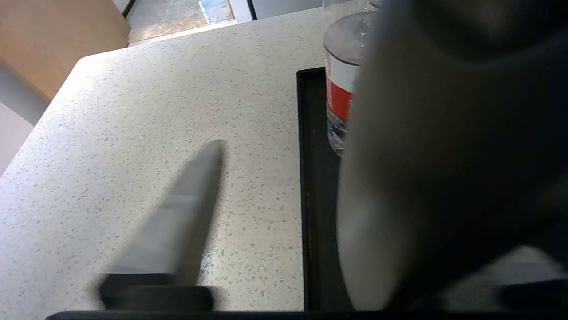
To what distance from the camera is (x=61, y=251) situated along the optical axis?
30.0 centimetres

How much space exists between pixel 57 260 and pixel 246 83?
11.80 inches

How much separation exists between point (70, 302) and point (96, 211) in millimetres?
94

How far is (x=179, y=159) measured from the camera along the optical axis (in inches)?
13.49

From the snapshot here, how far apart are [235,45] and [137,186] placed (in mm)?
269

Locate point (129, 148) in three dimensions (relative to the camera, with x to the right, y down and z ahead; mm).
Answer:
(-200, -21, 370)

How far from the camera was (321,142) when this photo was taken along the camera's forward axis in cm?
30.8

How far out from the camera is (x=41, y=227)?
1.059ft

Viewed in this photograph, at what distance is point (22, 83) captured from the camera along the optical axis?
1.58m

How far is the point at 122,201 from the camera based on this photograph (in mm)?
322

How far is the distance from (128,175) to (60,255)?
10.5cm

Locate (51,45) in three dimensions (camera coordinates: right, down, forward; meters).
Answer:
(-1.429, -0.735, 1.747)

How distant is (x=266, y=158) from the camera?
317 millimetres

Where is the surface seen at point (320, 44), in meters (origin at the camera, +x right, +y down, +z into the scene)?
(0.053, -0.175, 0.419)

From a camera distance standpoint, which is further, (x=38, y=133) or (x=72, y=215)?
(x=38, y=133)

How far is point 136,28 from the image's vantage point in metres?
2.65

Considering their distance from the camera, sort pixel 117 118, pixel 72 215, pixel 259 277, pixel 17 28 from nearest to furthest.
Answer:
1. pixel 259 277
2. pixel 72 215
3. pixel 117 118
4. pixel 17 28

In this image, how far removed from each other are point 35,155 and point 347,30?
449 mm

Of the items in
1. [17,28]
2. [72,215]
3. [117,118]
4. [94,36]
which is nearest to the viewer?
[72,215]

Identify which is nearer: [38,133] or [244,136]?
[244,136]

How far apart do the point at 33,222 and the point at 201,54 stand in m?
0.32

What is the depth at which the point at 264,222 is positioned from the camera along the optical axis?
27.5 centimetres
